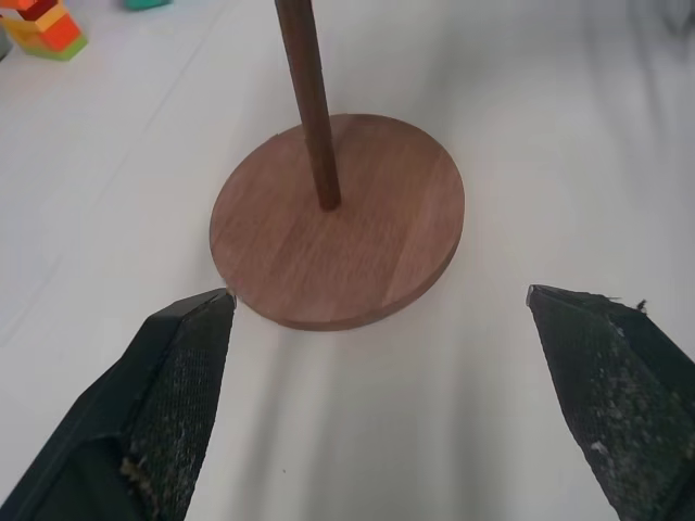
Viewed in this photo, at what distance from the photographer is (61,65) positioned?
0.405 meters

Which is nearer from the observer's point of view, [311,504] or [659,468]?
[659,468]

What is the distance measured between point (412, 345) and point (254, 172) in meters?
0.138

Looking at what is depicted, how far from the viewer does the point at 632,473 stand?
0.067m

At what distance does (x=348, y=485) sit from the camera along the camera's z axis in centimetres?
16.6

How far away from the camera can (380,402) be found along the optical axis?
0.180 metres

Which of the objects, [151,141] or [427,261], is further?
[151,141]

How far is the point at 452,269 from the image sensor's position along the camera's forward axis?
206 millimetres

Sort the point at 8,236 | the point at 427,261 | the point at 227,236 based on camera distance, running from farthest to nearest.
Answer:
1. the point at 8,236
2. the point at 227,236
3. the point at 427,261

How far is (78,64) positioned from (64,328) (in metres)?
0.295

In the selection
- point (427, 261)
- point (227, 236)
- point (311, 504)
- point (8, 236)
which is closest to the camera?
point (311, 504)

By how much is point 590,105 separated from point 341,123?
14.5cm

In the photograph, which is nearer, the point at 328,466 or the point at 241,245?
the point at 328,466

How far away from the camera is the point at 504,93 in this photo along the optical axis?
26.5 centimetres

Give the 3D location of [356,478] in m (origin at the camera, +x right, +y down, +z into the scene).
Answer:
(0.004, 0.085, 0.166)

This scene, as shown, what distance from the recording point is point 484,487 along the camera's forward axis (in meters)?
0.156

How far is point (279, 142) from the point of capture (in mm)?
264

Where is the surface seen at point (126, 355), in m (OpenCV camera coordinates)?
(-0.036, 0.015, 0.070)

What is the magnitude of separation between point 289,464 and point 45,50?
0.462 m

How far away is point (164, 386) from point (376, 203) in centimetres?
17.0

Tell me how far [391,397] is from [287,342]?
5.6 centimetres

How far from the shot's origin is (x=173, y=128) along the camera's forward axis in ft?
1.030

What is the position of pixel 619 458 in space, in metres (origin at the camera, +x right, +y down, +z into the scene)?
(0.045, 0.032, 0.069)
